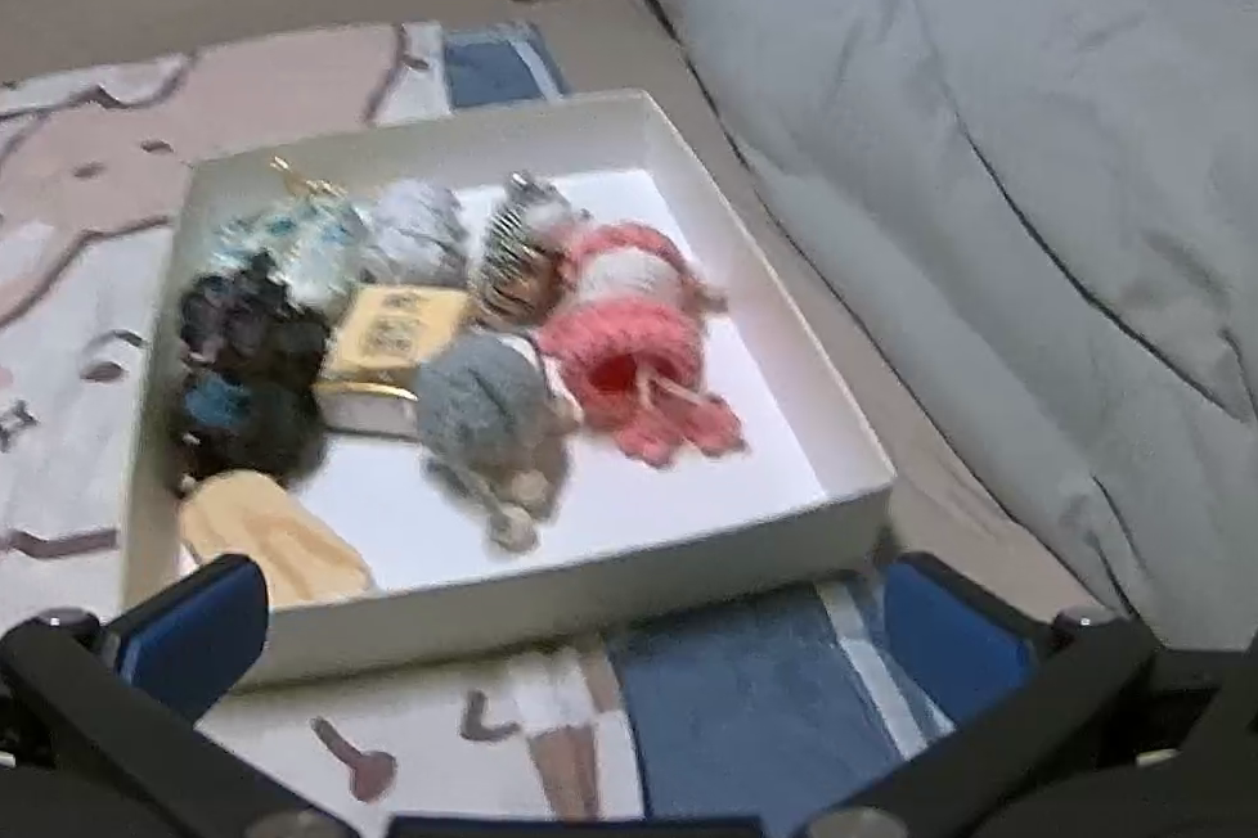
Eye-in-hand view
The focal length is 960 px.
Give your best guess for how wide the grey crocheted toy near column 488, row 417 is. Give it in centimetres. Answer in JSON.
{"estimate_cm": 5.1}
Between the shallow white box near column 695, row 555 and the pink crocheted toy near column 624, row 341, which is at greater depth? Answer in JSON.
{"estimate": "pink crocheted toy"}
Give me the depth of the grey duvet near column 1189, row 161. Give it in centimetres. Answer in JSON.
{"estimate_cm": 32.8}
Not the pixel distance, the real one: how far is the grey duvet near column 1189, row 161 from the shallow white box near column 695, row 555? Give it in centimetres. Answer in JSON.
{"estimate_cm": 25.3}
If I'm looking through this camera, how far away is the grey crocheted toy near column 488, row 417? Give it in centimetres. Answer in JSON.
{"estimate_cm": 34.7}
